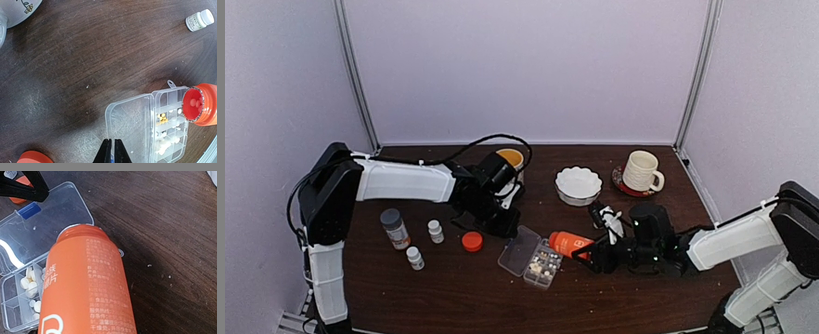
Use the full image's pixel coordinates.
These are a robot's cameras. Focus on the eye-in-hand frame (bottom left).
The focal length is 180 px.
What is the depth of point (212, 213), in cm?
15.6
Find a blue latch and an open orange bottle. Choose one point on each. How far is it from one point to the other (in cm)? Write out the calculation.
Blue latch: pixel (28, 210), depth: about 20.7 cm
Open orange bottle: pixel (87, 297), depth: about 7.6 cm
Offset in the image plane: about 9.3 cm
Depth offset = 20.7 - 7.6 = 13.1 cm
Distance = sqrt(offset in the image plane^2 + depth offset^2) = sqrt(9.3^2 + 13.1^2) = 16.1 cm
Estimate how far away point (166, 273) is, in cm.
14.8
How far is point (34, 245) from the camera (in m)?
0.21
